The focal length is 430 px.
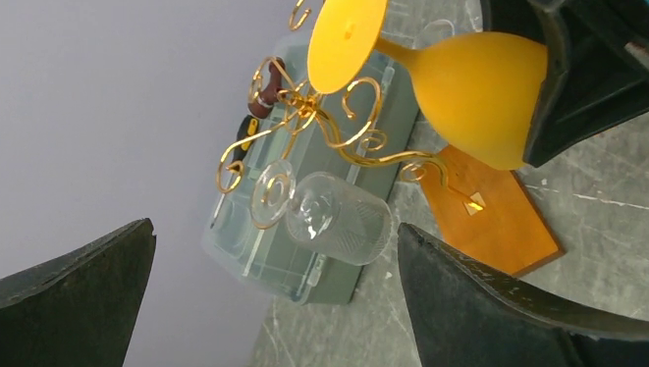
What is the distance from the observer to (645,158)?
46.9 cm

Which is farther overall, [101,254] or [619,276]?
[619,276]

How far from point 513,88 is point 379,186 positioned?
1.428ft

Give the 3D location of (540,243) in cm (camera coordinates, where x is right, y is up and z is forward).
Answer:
(24.4, -6.9, 50.0)

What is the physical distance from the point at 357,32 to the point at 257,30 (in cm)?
59.3

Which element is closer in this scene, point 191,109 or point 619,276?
point 619,276

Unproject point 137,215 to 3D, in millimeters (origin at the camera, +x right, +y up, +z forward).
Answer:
(-324, -55, 712)

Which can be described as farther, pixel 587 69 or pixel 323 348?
pixel 323 348

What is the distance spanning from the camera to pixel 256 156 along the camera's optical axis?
0.669 meters

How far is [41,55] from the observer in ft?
1.955

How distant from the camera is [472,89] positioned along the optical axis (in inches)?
10.57

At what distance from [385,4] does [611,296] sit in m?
0.408

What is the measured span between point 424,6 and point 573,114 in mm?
623

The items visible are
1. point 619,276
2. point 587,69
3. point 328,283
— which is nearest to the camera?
point 587,69

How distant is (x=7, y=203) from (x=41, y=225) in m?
0.058

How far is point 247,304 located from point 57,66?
554 mm

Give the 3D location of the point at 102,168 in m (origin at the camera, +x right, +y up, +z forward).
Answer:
(-0.366, 0.025, 0.669)

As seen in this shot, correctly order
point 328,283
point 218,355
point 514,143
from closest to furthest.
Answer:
point 514,143, point 328,283, point 218,355

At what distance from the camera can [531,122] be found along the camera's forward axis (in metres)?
0.274

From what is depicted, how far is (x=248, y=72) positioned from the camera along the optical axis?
77.6 cm

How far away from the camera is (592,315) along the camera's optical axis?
0.076 meters

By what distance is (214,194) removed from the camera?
2.560ft

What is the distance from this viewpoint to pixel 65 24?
60.4 centimetres
